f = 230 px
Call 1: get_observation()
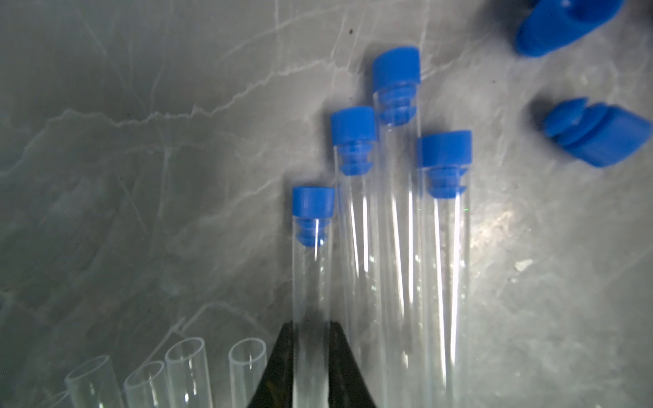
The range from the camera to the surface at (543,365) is 3.5 in.
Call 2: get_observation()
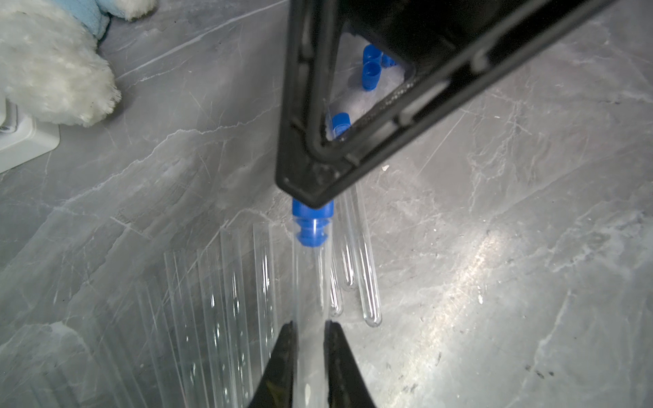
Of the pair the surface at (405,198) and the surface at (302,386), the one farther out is the surface at (405,198).
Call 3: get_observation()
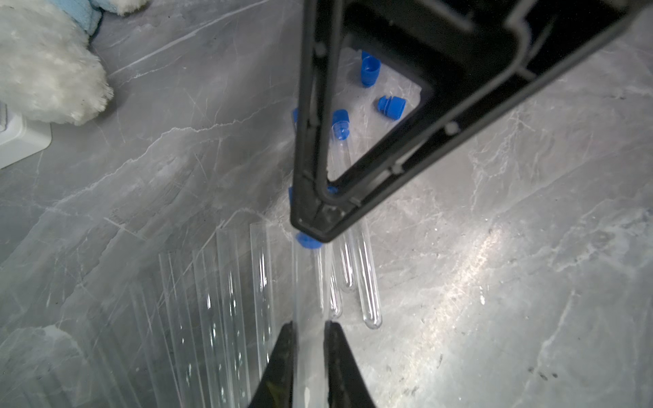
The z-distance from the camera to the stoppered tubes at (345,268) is 7.0 in.
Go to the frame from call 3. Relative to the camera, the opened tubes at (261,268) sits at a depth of 7.3 in.
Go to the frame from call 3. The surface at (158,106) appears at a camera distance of 8.9 in.
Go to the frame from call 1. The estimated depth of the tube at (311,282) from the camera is 3.8 in.
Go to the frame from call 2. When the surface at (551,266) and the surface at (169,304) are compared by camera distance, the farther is the surface at (169,304).
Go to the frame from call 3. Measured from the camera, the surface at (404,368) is 6.4 in away.
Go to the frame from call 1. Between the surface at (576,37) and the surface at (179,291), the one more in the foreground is the surface at (576,37).
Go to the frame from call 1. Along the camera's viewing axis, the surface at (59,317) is 4.5 in out.
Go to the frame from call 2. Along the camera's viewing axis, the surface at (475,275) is 6.7 in out.
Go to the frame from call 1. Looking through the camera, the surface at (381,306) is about 3.7 in away.
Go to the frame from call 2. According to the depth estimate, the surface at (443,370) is 6.4 in from the camera.
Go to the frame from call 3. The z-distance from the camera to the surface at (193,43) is 9.3 in.
